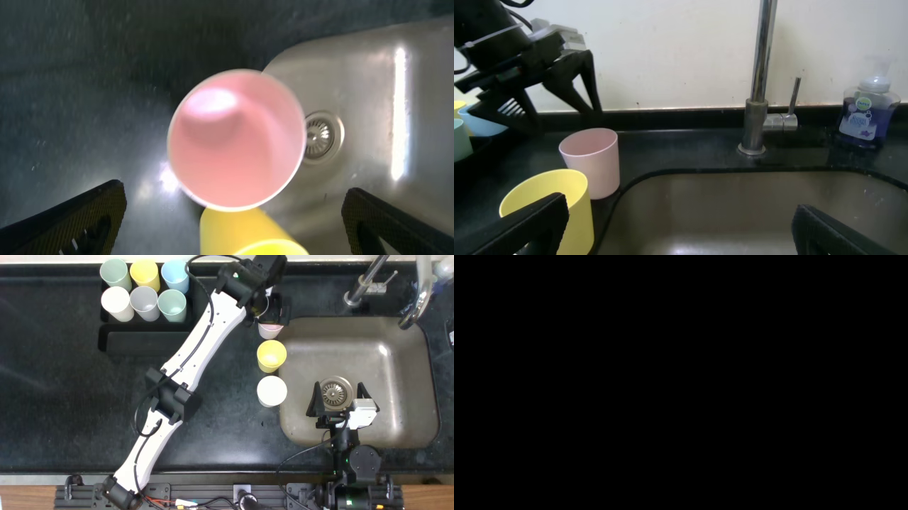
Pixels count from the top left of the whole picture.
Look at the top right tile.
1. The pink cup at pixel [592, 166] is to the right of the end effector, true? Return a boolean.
False
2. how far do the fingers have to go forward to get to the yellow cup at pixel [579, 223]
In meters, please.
0.081 m
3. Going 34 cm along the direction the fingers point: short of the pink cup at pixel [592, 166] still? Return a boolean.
False
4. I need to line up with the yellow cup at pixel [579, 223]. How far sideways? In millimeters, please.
98 mm left
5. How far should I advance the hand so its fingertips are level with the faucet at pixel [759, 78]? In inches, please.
11.5 in
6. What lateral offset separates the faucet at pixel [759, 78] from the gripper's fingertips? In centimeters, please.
12.1 cm right
